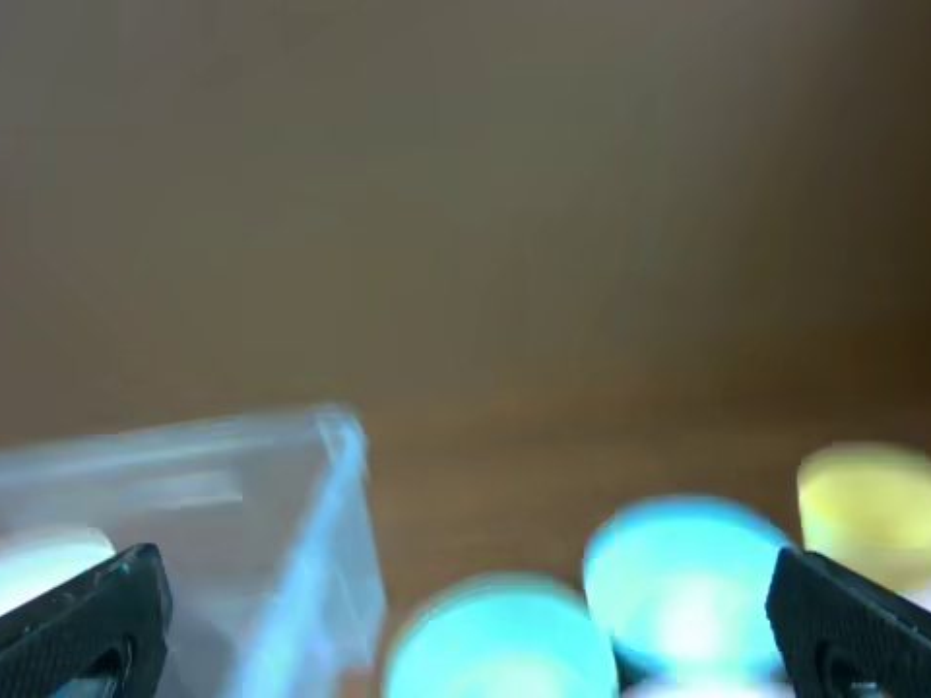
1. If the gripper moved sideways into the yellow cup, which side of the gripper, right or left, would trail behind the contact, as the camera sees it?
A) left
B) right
A
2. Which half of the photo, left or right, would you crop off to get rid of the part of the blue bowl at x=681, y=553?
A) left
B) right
B
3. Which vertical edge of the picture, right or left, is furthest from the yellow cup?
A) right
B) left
B
